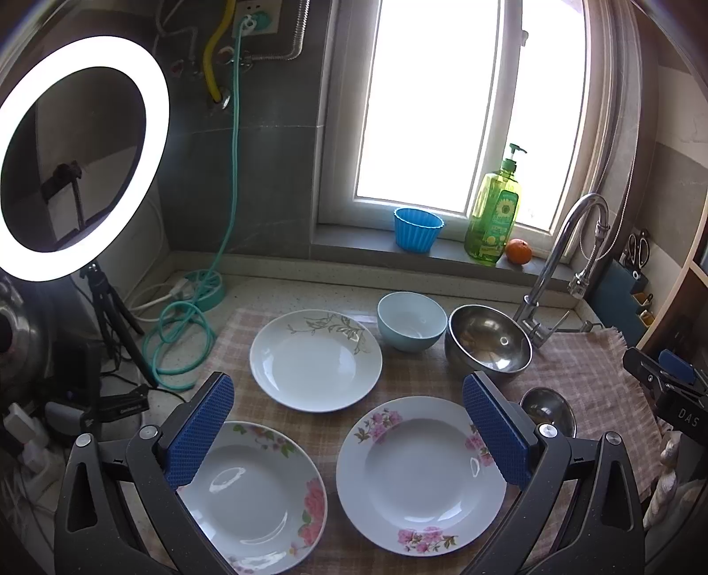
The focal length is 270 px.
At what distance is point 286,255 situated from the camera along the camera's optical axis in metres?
0.570

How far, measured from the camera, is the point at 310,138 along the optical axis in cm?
42.2

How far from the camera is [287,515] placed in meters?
0.209

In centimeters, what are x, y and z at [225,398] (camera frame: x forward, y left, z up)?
(9.9, 5.1, -4.4)

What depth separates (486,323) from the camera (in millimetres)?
404

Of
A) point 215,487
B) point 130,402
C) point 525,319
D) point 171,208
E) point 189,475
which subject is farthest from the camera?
point 171,208

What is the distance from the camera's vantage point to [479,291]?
23.50 inches

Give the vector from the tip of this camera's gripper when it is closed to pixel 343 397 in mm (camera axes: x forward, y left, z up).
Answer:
(198, 7, -98)

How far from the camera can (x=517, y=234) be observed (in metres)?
0.684

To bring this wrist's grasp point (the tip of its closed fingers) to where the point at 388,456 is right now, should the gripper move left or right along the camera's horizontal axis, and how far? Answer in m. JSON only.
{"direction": "right", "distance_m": 0.045}

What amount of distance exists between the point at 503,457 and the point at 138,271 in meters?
0.628

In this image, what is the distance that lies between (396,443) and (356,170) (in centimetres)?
54.3

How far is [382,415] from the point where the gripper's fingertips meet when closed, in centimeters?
20.7

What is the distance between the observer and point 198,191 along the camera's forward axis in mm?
477

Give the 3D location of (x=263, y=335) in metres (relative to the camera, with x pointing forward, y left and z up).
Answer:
(0.378, 0.125, -0.060)

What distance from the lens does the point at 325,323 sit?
0.429 meters

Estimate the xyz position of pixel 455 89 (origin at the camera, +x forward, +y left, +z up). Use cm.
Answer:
(45.8, -24.2, 46.7)

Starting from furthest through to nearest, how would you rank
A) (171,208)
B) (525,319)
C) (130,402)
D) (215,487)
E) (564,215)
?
(564,215) → (171,208) → (525,319) → (130,402) → (215,487)

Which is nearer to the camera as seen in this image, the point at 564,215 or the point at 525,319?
the point at 525,319

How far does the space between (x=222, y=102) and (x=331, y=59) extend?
23.3 centimetres

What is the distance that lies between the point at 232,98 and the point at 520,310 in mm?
680

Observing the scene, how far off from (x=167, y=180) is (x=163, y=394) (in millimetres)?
435

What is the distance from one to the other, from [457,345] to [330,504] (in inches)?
9.93

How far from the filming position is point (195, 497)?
0.194 metres

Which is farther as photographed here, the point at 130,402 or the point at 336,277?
the point at 336,277

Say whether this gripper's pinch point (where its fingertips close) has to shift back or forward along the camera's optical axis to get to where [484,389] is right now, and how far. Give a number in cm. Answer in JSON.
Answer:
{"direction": "back", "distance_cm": 3.9}

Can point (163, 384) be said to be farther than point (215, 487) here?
Yes
